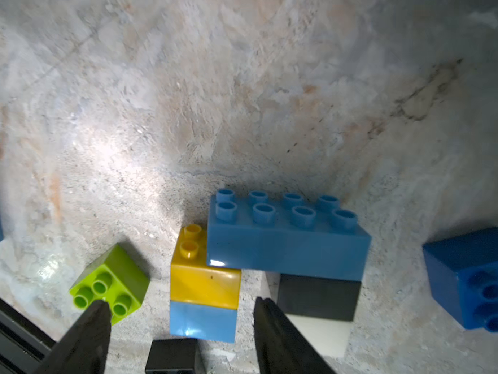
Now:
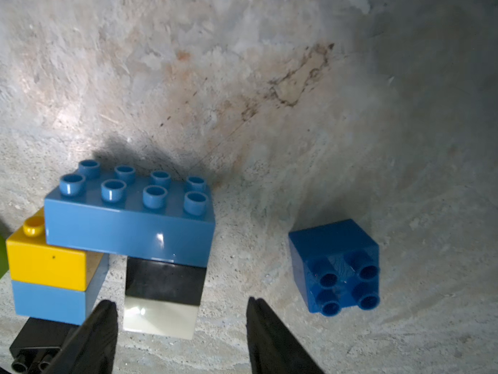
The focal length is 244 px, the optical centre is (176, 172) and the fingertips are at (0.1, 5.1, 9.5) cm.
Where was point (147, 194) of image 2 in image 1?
[298, 213]
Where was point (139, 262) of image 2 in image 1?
[293, 279]
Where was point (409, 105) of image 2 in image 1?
out of view
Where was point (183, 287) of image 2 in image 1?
[334, 303]
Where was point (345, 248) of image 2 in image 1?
out of view
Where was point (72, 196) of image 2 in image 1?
[229, 221]
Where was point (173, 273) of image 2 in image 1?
[325, 292]
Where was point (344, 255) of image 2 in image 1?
out of view
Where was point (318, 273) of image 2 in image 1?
[476, 285]
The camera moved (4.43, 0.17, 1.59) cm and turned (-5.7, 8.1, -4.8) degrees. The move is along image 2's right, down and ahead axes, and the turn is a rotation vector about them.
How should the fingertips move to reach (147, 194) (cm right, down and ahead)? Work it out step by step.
Same point in image 1: (298, 213)
Lens distortion: small
Corrected for the turn = (298, 213) rotated by (5.7, -8.1, 4.8) degrees = (254, 195)
Parallax in x = 254 − 147 = 107 px
Pixels from centre = 254 − 176 = 78 px
Depth = (focal length × move right − pixels from centre × move ahead) ÷ parallax = (244 × 4.43 − 78 × 1.59) ÷ 107 = (1080.92 − 124.02) ÷ 107 = 956.9 ÷ 107 = 8.9 cm
Right of the camera = (x − centre x) × depth ÷ focal length = (147 − 176) × 8.9 ÷ 244 = -1.1 cm
Down from the camera = (y − centre y) × depth ÷ focal length = (194 − 172) × 8.9 ÷ 244 = 0.8 cm
Offset = (right, down, depth) − fingertips = (-1.1, 0.8, 8.9) − (0.1, 5.1, 9.5) = (-1.2, -4.3, -0.6) cm
Between the fingers? no
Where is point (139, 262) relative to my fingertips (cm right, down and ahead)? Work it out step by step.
Same point in image 1: (293, 279)
Lens distortion: small
Corrected for the turn = (293, 279) rotated by (5.7, -8.1, 4.8) degrees = (242, 254)
Parallax in x = 242 − 139 = 103 px
Pixels from centre = 242 − 176 = 66 px
Depth = (focal length × move right − pixels from centre × move ahead) ÷ parallax = (244 × 4.43 − 66 × 1.59) ÷ 103 = (1080.92 − 104.94) ÷ 103 = 975.98 ÷ 103 = 9.5 cm
Right of the camera ≈ -1.4 cm
Down from the camera ≈ 3.3 cm
Offset = (right, down, depth) − fingertips = (-1.4, 3.3, 9.5) − (0.1, 5.1, 9.5) = (-1.5, -1.8, 0.0) cm
Between the fingers? maybe
